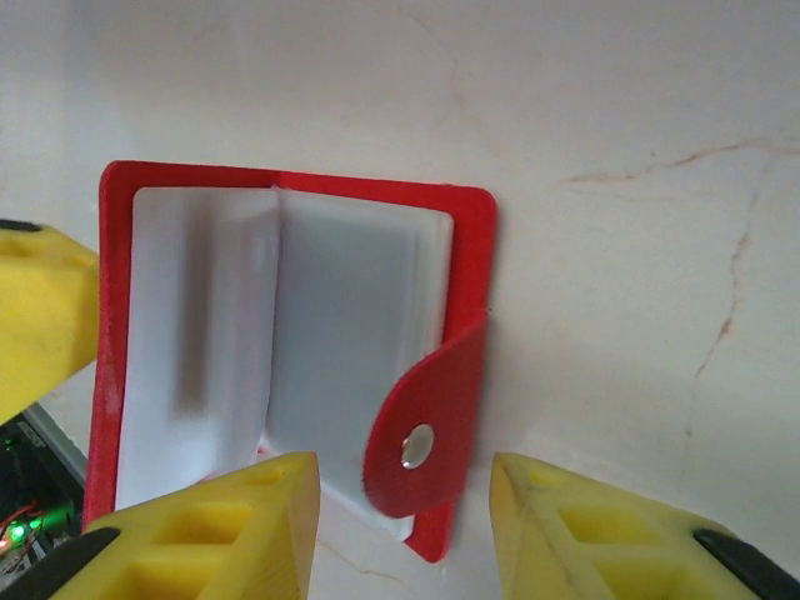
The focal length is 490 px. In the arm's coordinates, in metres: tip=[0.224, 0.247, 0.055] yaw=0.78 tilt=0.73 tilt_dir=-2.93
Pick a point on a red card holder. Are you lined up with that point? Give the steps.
Red card holder: at (438, 394)
Where the gripper would land if lowered vertically: (504, 416)
Gap right in the picture ≈ -0.005 m
Gap up in the picture ≈ 0.011 m
Picture right, in the arm's axes = (cos(yaw), sin(yaw)) = (cos(0.78), sin(0.78)) = (0.711, 0.703)
Picture up, in the arm's axes = (-sin(yaw), cos(yaw)) = (-0.703, 0.711)
Move = gap right × picture right + gap up × picture up = -0.005 × (0.711, 0.703) + 0.011 × (-0.703, 0.711) = (-0.011, 0.004) m
New position = tip + move = (0.224, 0.247) + (-0.011, 0.004) = (0.213, 0.251) m
Length of the move = √((-0.011)² + 0.004²) = 0.012 m
Lined up (within 0.02 m)? 0.012 < 0.02, so yes
